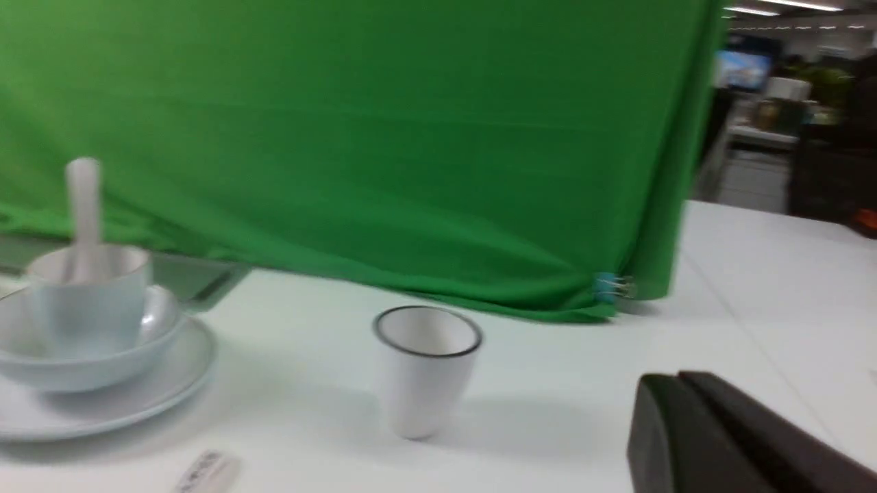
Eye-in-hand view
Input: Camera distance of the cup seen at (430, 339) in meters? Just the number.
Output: 0.455
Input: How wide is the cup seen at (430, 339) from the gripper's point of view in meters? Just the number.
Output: 0.063
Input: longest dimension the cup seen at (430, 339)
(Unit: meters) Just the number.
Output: 0.090
